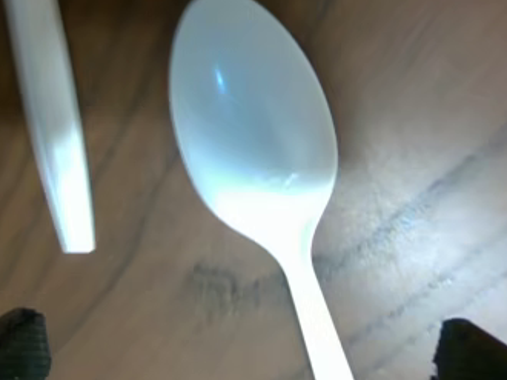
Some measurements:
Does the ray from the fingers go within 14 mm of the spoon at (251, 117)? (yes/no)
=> No
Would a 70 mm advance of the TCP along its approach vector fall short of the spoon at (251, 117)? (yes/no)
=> No
